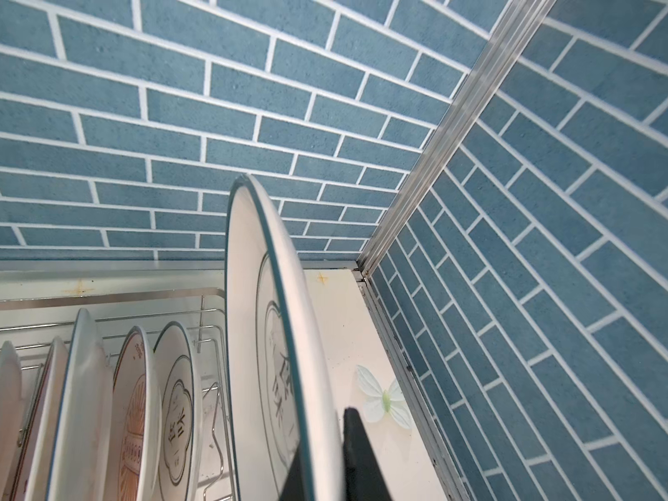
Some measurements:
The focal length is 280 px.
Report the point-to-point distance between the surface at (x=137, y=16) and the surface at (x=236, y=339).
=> Around 30.0 cm.
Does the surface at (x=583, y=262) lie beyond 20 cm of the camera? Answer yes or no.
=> Yes.
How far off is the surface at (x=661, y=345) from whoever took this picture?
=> Around 27.8 cm.
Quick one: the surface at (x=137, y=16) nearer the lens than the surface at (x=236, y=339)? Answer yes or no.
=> No.
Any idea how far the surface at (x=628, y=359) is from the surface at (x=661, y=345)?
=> Around 3.0 cm.
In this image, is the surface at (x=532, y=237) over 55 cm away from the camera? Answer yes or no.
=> No.
